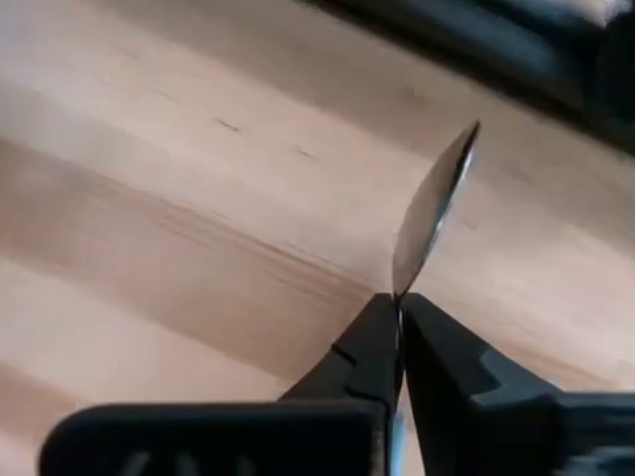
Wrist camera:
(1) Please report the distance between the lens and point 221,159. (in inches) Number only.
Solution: 4.7
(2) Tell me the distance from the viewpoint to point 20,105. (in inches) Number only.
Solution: 4.8
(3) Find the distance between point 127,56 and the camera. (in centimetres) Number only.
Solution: 12.0
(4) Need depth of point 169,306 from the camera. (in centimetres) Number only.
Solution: 11.9
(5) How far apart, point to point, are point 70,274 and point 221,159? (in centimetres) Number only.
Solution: 5.0
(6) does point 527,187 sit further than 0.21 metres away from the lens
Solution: no
